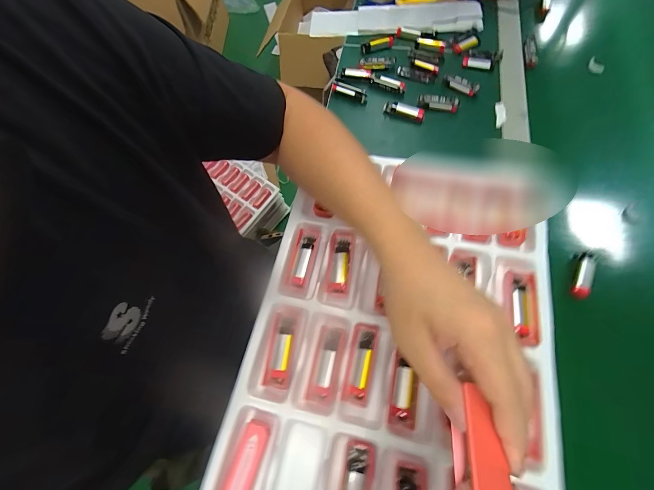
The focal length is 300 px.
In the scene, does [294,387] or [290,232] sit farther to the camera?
[290,232]

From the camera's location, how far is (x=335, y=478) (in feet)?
0.948

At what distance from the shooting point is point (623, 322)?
105.3 centimetres

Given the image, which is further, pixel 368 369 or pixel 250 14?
pixel 250 14

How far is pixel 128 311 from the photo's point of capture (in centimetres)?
22.4

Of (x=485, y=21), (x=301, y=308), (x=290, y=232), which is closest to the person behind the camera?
(x=301, y=308)

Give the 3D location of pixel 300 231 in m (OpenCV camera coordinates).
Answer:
(-0.034, -0.018, 0.385)

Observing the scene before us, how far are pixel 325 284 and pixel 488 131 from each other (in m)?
0.389

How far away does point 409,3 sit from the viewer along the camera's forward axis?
63.4 cm

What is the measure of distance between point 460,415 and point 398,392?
12.6 centimetres

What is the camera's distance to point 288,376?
12.64 inches

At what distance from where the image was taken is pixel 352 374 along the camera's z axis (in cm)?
31.9

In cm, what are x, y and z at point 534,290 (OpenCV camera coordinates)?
(23.5, 5.2, 33.7)

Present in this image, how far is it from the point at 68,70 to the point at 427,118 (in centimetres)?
48.1

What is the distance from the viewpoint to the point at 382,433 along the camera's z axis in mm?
292

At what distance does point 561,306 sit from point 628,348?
21.7 centimetres

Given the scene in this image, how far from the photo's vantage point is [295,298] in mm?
355

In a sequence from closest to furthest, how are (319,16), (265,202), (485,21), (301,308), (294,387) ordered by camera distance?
1. (294,387)
2. (301,308)
3. (485,21)
4. (319,16)
5. (265,202)

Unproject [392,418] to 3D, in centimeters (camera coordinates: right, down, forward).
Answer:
(6.7, 18.0, 30.7)

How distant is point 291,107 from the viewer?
1.091 ft

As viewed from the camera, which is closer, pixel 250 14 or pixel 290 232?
pixel 290 232

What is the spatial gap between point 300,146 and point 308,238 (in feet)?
0.393

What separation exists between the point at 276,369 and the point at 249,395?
38mm
